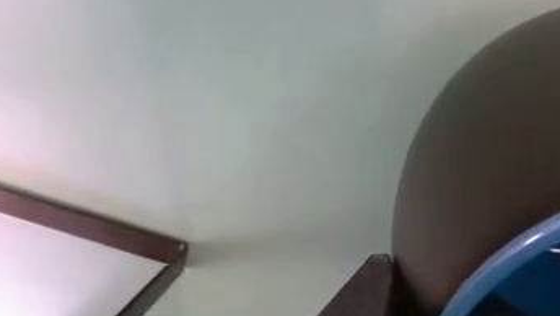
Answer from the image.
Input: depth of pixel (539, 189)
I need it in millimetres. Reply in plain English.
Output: The distance between the lens and pixel (539, 189) is 66 mm.
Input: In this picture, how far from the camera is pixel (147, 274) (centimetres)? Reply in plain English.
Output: Relative to the camera, pixel (147, 274) sits at a depth of 21.2 cm.
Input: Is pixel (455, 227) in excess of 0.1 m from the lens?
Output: No
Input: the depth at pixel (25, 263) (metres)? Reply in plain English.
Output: Seen from the camera, pixel (25, 263) lies at a depth of 0.224 m.
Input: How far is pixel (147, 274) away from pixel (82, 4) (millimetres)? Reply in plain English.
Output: The vector from pixel (147, 274) to pixel (82, 4) has a length of 100 mm.
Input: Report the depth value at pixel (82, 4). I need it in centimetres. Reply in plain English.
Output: Pixel (82, 4) sits 18.9 cm from the camera.
